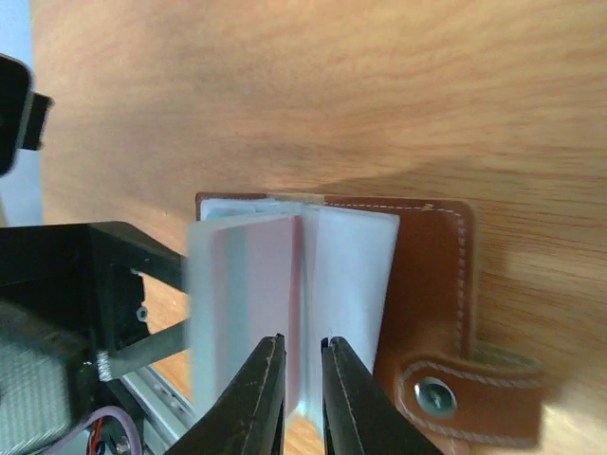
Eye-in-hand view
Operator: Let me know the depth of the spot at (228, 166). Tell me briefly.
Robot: Looks like 7.8 in.
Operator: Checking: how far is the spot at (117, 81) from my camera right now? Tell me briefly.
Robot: Depth: 11.5 in.
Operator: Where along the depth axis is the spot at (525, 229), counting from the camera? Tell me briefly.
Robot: The spot at (525, 229) sits about 4.0 in away.
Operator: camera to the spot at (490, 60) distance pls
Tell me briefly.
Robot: 4.1 in or so.
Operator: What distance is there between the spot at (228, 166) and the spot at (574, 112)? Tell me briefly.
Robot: About 5.9 in apart.
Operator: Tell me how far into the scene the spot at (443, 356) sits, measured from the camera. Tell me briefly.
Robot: It's roughly 3.8 in from the lens.
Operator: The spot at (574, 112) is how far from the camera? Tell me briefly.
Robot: Looks like 3.7 in.
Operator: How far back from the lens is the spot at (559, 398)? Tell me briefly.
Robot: Around 4.0 in.
